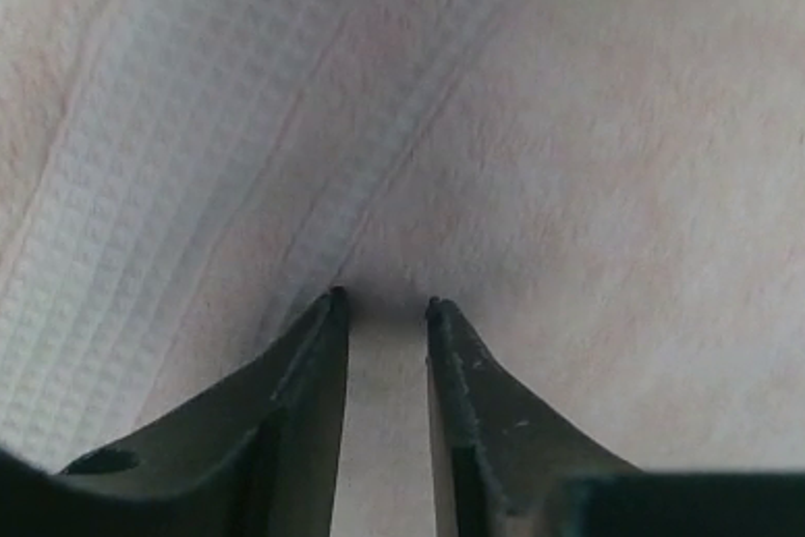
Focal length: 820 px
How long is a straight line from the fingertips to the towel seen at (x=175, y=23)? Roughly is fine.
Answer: About 0.06 metres straight-line.
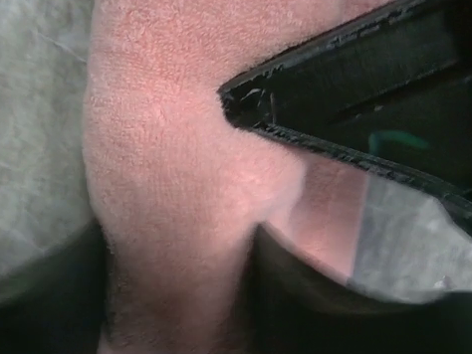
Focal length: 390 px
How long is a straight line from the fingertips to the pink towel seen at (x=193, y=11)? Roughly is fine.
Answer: About 0.07 metres straight-line.
